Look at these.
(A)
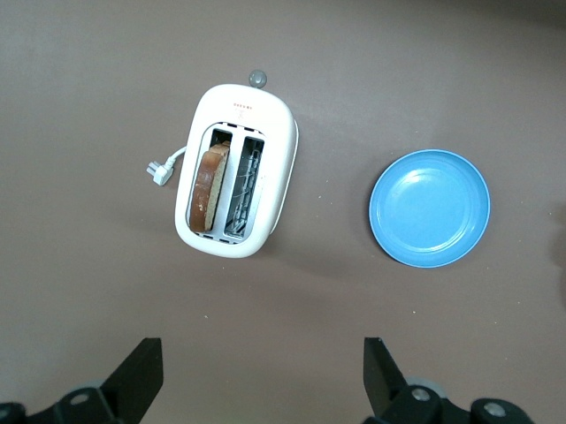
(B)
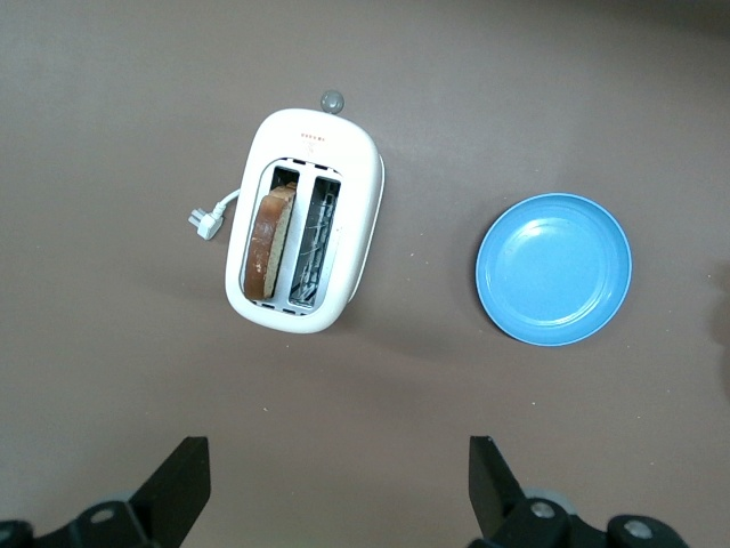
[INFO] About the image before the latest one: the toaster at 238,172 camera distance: 43.9 centimetres
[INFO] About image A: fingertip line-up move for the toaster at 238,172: left by 5.1 centimetres, then up by 9.3 centimetres
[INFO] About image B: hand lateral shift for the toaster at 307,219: left by 5.1 centimetres
